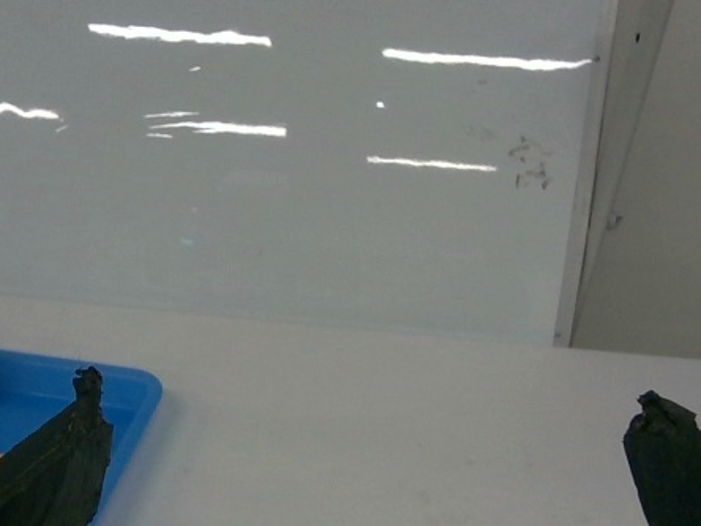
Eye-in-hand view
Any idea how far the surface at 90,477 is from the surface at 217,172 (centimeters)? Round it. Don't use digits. Sixty-six centimetres.
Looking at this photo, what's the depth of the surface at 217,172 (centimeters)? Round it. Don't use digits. Seventy-three centimetres.
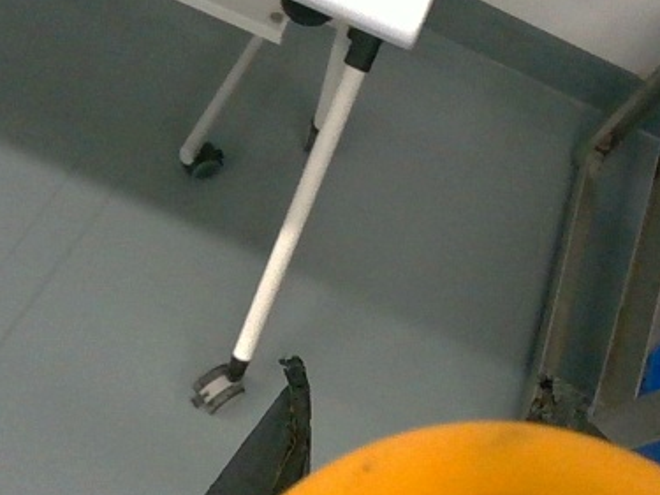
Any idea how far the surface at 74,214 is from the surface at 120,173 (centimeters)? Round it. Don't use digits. Ten centimetres.
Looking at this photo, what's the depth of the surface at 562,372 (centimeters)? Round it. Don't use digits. One hundred twelve centimetres.
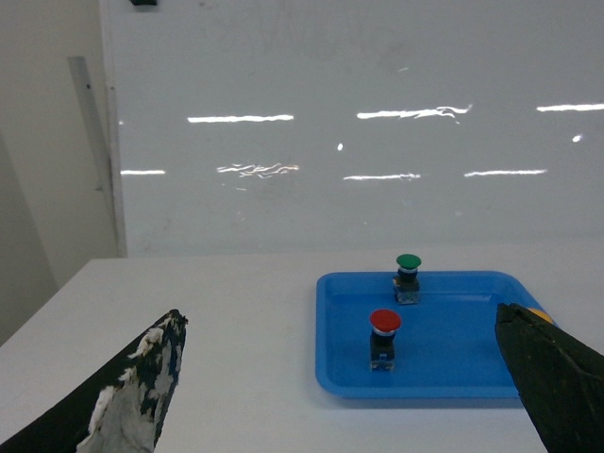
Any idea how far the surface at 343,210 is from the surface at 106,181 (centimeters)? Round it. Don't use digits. Fifty centimetres.
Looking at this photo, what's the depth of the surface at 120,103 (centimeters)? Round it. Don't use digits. Seventy-seven centimetres.
